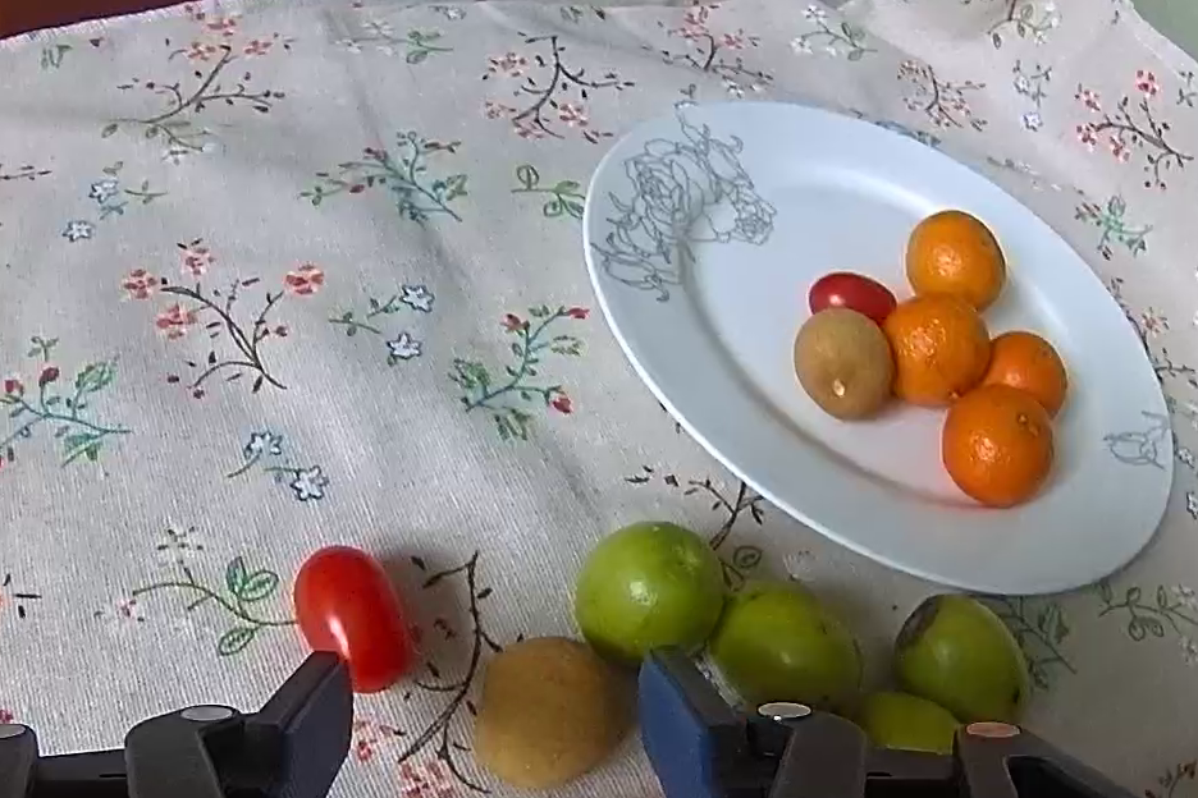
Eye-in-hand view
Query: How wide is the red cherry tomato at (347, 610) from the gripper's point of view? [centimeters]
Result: 1.9
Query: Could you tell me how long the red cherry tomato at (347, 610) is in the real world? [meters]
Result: 0.030
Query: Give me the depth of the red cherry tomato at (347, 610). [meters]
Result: 0.181
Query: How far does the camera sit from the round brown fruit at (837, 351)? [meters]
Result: 0.235
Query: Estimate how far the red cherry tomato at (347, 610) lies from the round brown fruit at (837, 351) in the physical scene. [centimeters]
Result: 14.0
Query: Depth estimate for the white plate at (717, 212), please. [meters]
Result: 0.295
